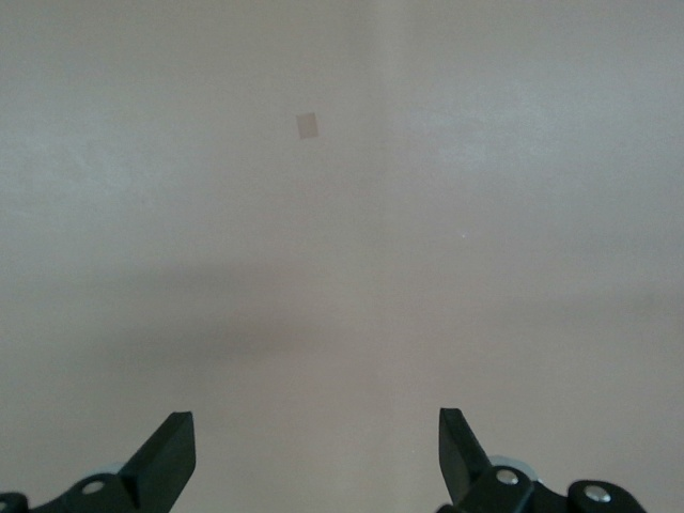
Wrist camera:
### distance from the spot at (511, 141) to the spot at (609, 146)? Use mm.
Approximately 126 mm

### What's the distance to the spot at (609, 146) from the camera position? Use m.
Approximately 0.520 m

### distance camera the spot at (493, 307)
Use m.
Approximately 0.557 m

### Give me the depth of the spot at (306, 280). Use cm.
Approximately 55.2 cm

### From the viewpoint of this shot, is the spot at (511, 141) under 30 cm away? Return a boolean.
False

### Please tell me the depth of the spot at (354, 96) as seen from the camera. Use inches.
Approximately 20.1 in

